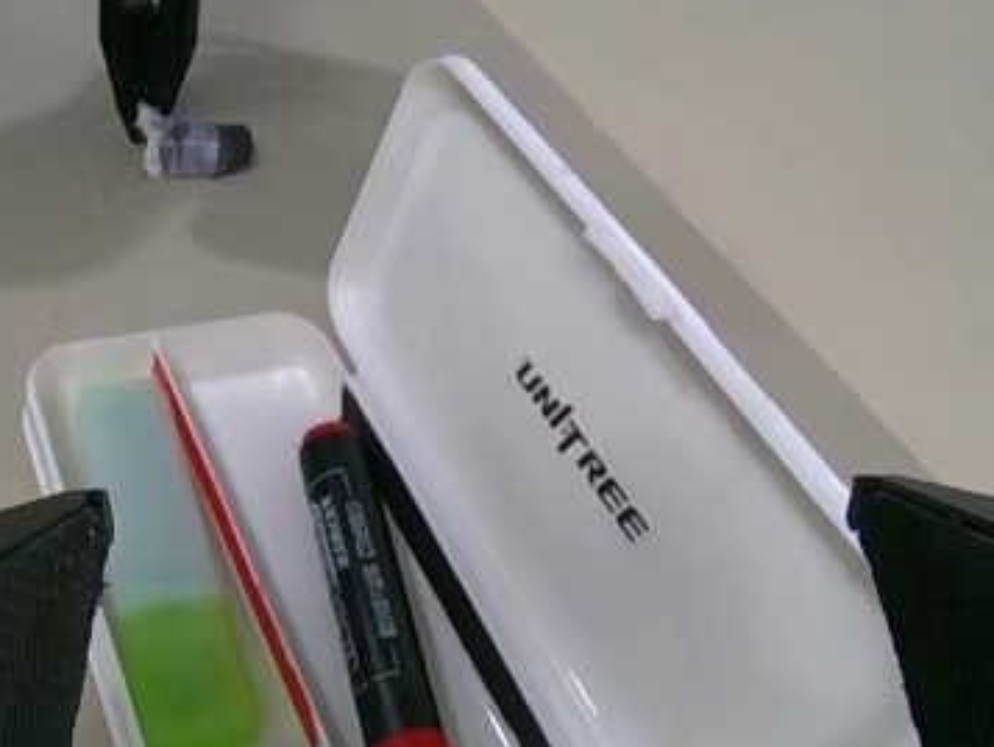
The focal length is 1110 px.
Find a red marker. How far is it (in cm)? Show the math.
Location: (393, 695)
Endpoints: (349, 672), (422, 653)
Apparent size = sqrt((422 - 349)^2 + (672 - 653)^2) = 75 px
Real size: about 1.7 cm
Depth = focal length * real size / apparent size = 1110 * 1.7 / 75 = 25.2 cm
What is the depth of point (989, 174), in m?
0.50
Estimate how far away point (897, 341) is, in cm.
40.2
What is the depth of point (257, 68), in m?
0.44
